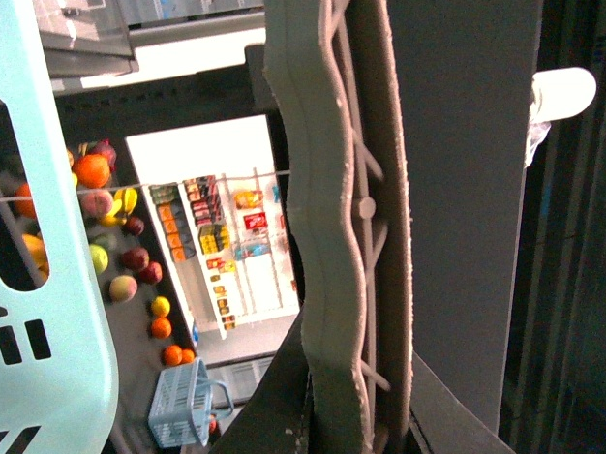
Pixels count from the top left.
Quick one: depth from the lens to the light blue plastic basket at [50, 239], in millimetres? Close to 212 millimetres.
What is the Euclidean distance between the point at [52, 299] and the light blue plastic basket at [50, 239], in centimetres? Roughly 4.0 centimetres.
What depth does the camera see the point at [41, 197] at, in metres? The depth is 0.204 metres.
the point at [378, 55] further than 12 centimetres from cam no
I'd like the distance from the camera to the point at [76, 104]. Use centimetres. The point at [76, 104] sits about 54.5 centimetres away.
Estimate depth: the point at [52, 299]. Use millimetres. Estimated at 226 millimetres.
